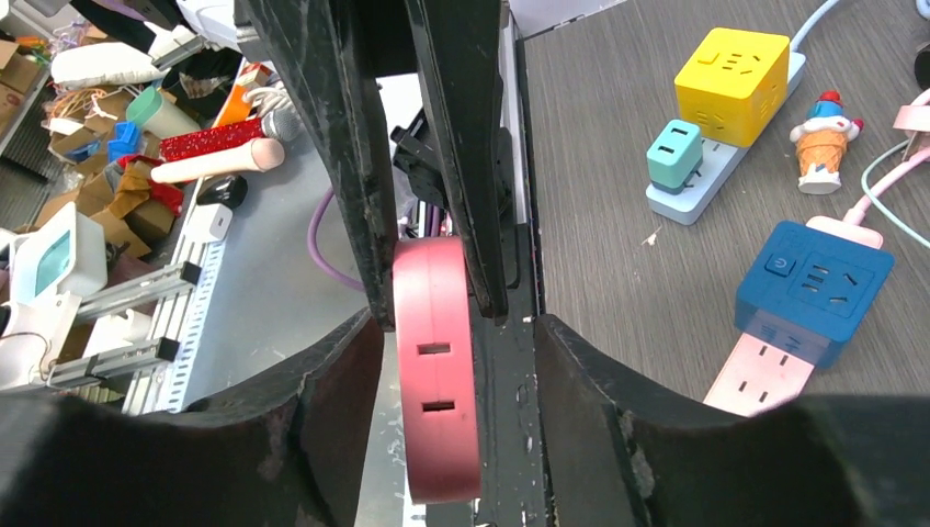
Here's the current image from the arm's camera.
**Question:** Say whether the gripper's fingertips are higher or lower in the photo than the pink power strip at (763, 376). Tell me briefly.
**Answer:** The gripper's fingertips are higher in the photo.

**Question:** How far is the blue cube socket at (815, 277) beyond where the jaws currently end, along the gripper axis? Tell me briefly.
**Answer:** 8.3 cm in the pointing direction.

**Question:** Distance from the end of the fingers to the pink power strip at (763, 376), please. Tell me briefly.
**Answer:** About 26.0 cm.

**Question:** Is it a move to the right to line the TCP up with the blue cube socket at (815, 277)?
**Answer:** yes

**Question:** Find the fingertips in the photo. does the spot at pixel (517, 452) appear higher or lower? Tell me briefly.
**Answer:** In the photo, the spot at pixel (517, 452) appears lower than the fingertips.

